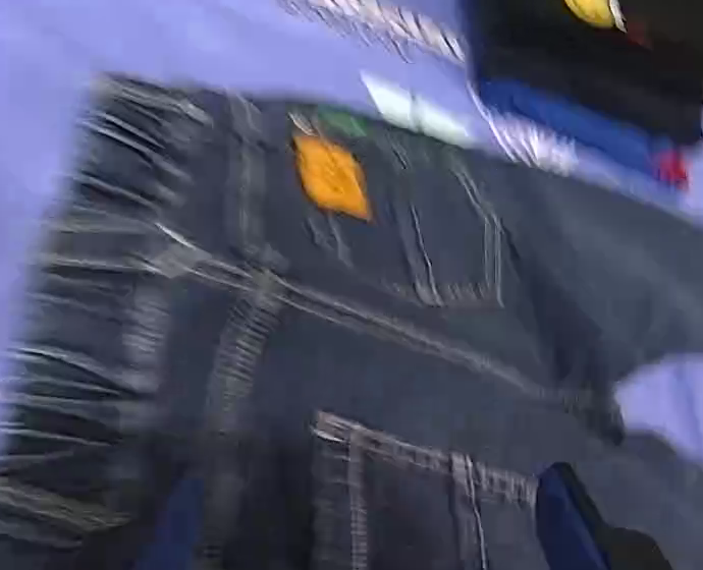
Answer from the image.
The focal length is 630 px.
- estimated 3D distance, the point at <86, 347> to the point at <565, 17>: 0.370 m
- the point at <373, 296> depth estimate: 0.285 m
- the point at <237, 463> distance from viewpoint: 0.201 m
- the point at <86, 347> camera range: 0.210 m
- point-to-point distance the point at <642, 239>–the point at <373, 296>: 0.258 m
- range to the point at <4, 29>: 0.302 m
